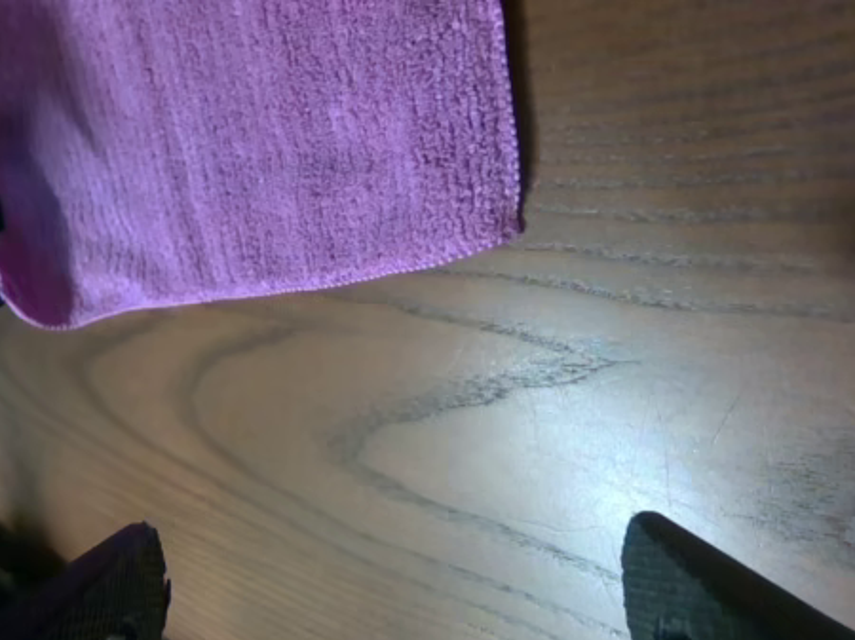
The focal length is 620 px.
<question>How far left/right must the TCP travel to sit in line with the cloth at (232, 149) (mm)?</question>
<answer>53 mm left</answer>
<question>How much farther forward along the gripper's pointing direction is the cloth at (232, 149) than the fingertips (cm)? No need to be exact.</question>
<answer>15 cm</answer>
